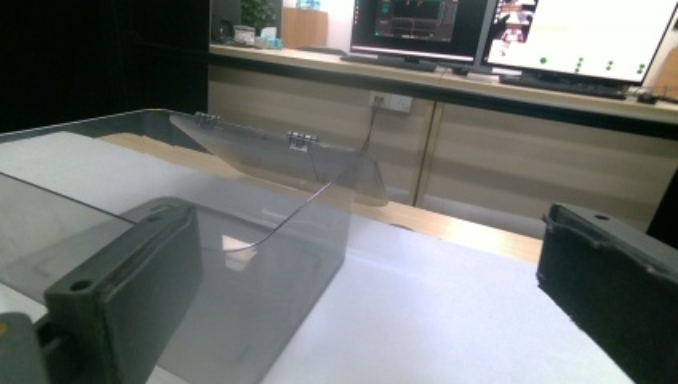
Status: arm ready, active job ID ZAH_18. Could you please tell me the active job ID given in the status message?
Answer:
ZAH_18
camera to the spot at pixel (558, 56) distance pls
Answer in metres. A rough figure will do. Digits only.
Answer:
1.4
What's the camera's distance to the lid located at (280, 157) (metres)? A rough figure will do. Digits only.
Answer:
0.3
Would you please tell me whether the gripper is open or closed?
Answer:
It is open.
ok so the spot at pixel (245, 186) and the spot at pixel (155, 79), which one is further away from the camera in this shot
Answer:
spot at pixel (155, 79)
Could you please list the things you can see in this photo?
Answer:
I can see a clear plastic box with a hinged flap, white sheets on a wooden surface, two dark gripper fingers, two monitors, a wall socket with a cable and a green plant.
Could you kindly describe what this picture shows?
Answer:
A gripper with two dark fingers is held over a table covered in white sheets, beside a transparent plastic box, with monitors on a desk in the background.
